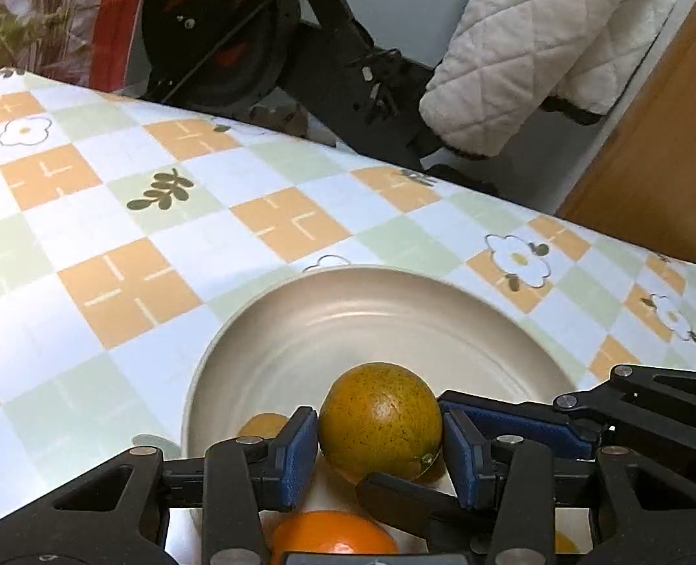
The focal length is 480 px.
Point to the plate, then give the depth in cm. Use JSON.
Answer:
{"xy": [389, 293], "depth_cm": 24.6}

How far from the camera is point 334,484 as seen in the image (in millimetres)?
175

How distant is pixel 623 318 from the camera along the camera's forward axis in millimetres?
347

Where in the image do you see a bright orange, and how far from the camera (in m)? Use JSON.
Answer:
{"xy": [330, 533], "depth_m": 0.137}

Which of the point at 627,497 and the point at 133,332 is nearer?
the point at 627,497

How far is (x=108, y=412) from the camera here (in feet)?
0.57

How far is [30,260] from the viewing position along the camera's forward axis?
209mm

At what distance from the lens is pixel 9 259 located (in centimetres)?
20.4

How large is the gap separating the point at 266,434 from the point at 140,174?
0.20 meters

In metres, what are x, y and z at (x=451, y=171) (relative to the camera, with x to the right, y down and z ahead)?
(0.270, -0.295, 1.239)

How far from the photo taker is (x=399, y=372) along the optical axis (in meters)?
0.15

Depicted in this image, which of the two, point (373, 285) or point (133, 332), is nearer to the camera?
point (133, 332)

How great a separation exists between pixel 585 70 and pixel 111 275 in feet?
2.38

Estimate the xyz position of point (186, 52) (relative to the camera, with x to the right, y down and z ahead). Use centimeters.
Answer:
(-40.5, -57.2, 105.7)

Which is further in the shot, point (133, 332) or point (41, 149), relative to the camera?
point (41, 149)

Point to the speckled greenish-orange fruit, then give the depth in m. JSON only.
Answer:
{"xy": [380, 421], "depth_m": 0.140}

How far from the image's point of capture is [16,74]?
0.32 m

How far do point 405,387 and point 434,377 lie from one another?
9.1cm

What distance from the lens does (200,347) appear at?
0.21m

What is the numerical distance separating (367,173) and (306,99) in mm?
790
